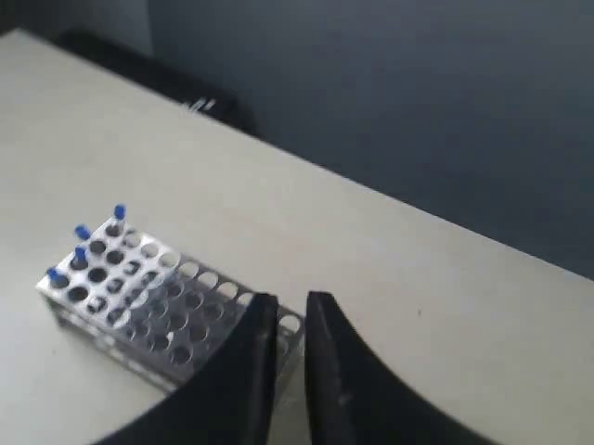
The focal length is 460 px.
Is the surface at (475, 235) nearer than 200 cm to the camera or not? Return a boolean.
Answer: True
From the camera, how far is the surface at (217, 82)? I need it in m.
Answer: ~1.160 m.
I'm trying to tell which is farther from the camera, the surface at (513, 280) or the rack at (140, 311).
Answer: The surface at (513, 280).
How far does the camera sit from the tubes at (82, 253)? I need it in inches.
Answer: ~19.6 in.
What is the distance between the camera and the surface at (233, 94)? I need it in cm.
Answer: ~115.3 cm.
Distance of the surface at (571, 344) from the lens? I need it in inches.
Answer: ~22.9 in.
